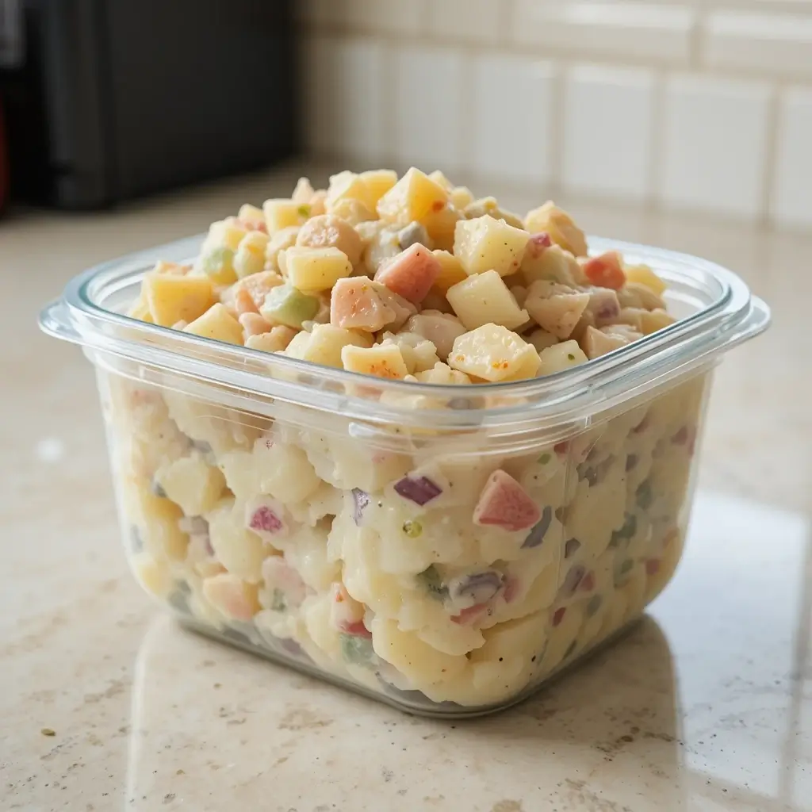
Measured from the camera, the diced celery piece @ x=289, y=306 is 45.5 centimetres away.
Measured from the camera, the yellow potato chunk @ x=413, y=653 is 44.3 centimetres away.
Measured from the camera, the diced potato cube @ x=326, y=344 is 44.1 centimetres away.
